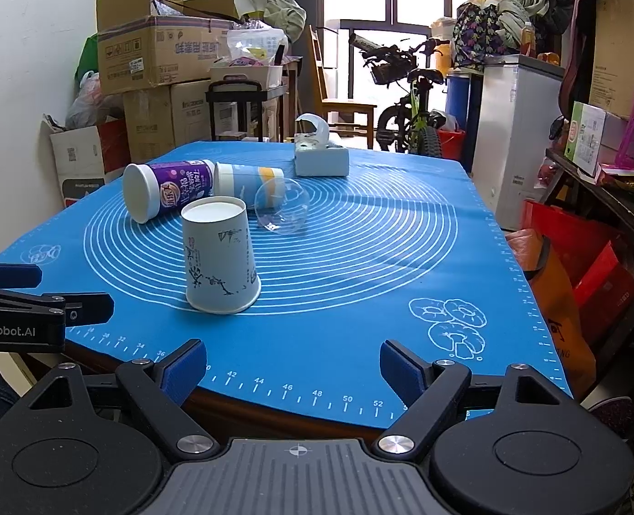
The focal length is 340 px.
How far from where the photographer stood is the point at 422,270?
12.93 inches

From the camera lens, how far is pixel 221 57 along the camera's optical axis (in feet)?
3.168

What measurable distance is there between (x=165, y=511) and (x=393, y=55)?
1721mm

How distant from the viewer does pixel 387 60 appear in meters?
1.417

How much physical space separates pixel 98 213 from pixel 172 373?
46.0 cm

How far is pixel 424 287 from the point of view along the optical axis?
0.304 m

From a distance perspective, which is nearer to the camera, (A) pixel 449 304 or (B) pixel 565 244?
(A) pixel 449 304

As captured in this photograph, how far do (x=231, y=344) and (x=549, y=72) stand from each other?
1.542 meters

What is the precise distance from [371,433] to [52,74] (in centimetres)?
160.8

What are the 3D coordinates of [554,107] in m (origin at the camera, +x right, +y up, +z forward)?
(1.007, 0.634, 1.084)

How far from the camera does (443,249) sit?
1.207ft

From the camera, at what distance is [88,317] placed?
0.156 m

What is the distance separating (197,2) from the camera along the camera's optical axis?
1.021 m

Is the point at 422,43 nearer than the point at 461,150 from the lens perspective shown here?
Yes

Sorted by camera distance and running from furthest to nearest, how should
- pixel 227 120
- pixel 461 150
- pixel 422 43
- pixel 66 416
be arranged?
pixel 461 150 > pixel 422 43 > pixel 227 120 > pixel 66 416

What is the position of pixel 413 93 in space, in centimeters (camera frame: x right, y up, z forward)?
(42.2, 70.1, 131.2)

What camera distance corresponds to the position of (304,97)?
2069 millimetres

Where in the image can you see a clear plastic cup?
(283, 205)
